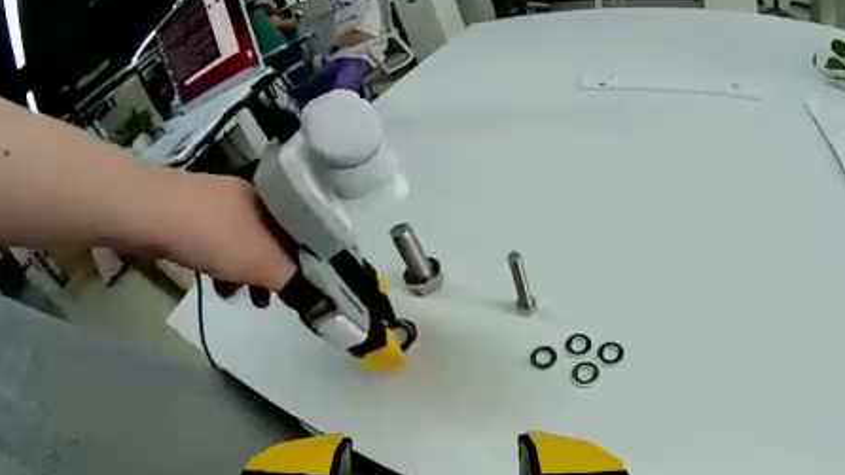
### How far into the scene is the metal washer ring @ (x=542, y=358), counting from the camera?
27.3 centimetres.

